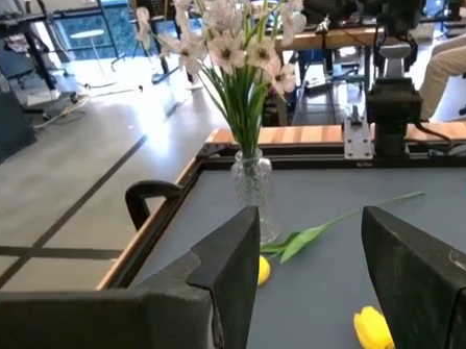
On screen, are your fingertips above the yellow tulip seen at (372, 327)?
Yes.

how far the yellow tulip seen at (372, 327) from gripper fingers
273 mm, roughly.

